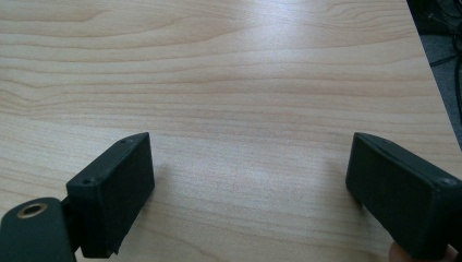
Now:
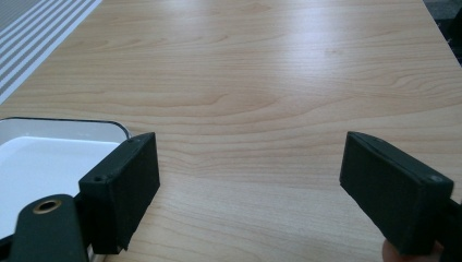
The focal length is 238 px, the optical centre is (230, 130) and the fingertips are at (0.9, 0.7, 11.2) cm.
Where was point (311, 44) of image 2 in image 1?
out of view
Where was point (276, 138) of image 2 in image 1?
[162, 69]
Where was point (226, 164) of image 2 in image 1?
[81, 101]
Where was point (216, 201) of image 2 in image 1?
[51, 153]
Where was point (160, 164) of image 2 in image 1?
out of view
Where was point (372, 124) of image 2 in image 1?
[291, 58]
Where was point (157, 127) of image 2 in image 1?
out of view
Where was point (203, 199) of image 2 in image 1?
[32, 150]
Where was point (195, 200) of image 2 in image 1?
[20, 152]
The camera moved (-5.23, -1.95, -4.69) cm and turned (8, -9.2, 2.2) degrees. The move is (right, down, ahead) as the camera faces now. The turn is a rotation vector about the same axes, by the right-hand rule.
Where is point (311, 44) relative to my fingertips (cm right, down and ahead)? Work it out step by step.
Match in image 1: out of view, so can't triangulate
Depth by eye ≈ 24.5 cm
Right of the camera ≈ 8.4 cm
Down from the camera ≈ -9.0 cm
Offset = (right, down, depth) - fingertips = (8.4, -9.0, 24.5) - (0.9, 0.7, 11.2) = (7.5, -9.7, 13.3) cm
Between the fingers? no
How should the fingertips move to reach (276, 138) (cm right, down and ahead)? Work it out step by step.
Match in image 1: (162, 69)
Lens distortion: small
With the camera's turn undone = (162, 69) rotated by (-8, 9.2, -2.2) degrees = (202, 107)
Shift in x = 202 - 276 = -74 px
Pixels from centre = 202 - 230 = -28 px
Depth = (focal length * move right - pixels from centre * move ahead) / shift = (238 * (-5.23) - (-28) * (-4.69)) / (-74) = (-1244.74 - 131.32) / (-74) = -1376.06 / (-74) = 18.6 cm
Right of the camera = (x - centre x) * depth / focal length = (276 - 230) * 18.6 / 238 = 3.6 cm
Down from the camera = (y - centre y) * depth / focal length = (138 - 130) * 18.6 / 238 = 0.6 cm
Offset = (right, down, depth) - fingertips = (3.6, 0.6, 18.6) - (0.9, 0.7, 11.2) = (2.7, -0.1, 7.4) cm
Between the fingers? no
